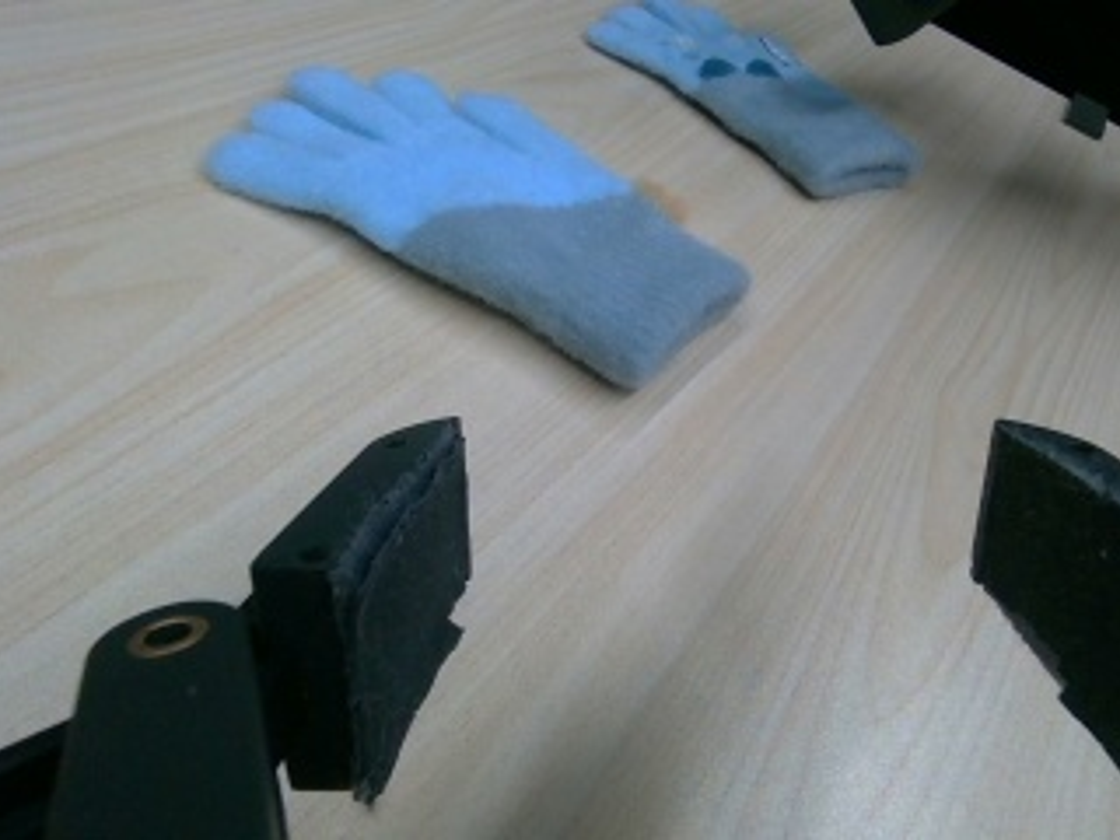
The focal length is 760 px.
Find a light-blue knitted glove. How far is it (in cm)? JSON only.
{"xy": [733, 71], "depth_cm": 28.1}
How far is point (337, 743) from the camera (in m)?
0.067
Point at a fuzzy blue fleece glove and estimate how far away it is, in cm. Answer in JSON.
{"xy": [439, 173], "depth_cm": 19.5}
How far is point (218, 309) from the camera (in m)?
0.161
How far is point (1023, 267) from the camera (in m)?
0.272
